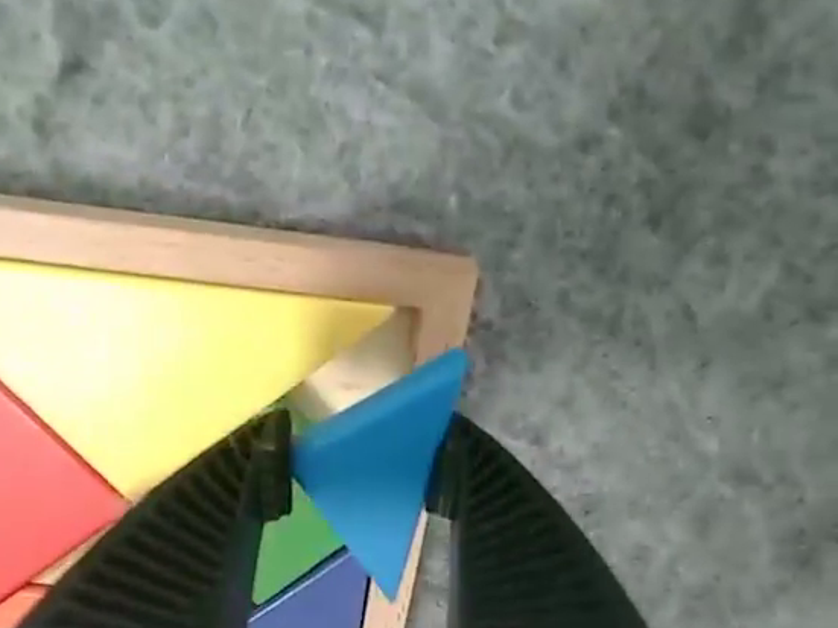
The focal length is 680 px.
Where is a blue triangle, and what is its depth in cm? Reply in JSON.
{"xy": [374, 464], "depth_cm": 11.8}
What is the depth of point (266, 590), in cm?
15.1
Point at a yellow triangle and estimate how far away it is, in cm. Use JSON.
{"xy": [140, 356], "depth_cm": 13.3}
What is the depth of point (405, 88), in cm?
12.3
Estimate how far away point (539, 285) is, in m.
0.135
